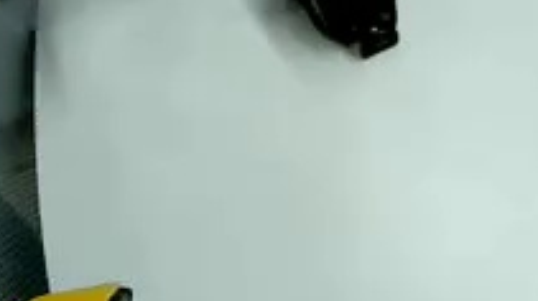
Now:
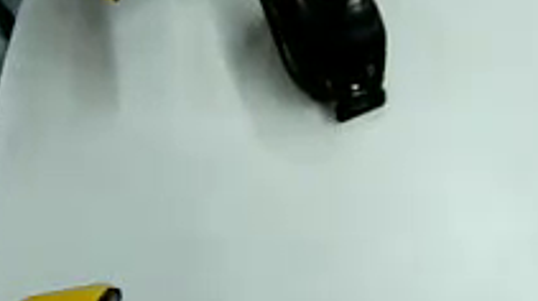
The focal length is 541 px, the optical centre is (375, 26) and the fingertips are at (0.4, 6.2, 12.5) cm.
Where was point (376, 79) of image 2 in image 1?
[391, 23]
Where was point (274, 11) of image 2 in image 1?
out of view
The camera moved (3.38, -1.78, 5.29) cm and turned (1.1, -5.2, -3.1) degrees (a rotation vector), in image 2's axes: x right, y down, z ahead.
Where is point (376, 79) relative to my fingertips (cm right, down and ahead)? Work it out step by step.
In image 1: (391, 23)
Lens distortion: small
With the camera's turn undone = (391, 23) rotated by (-1.1, 5.2, 3.1) degrees = (440, 36)
Disparity in x = 440 - 376 = 64 px
Pixels from centre = 440 - 375 = 65 px
Depth = (focal length · move right - pixels from centre · move ahead) / disparity = (541 · 3.38 - 65 · 5.29) / 64 = (1828.58 - 343.85) / 64 = 1484.73 / 64 = 23.2 cm
Right of the camera = (x - centre x) · depth / focal length = (376 - 375) · 23.2 / 541 = 0.0 cm
Down from the camera = (y - centre y) · depth / focal length = (79 - 26) · 23.2 / 541 = 2.3 cm
Offset = (right, down, depth) - fingertips = (0.0, 2.3, 23.2) - (0.4, 6.2, 12.5) = (-0.4, -3.9, 10.7) cm
Between the fingers? no
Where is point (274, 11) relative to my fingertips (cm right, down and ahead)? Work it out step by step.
In image 1: out of view, so can't triangulate
Depth ≈ 23.6 cm
Right of the camera = (x - centre x) · depth / focal length = (274 - 375) · 23.6 / 541 = -4.4 cm
Down from the camera = (y - centre y) · depth / focal length = (11 - 26) · 23.6 / 541 = -0.7 cm
Offset = (right, down, depth) - fingertips = (-4.4, -0.7, 23.6) - (0.4, 6.2, 12.5) = (-4.8, -6.9, 11.1) cm
Between the fingers? no
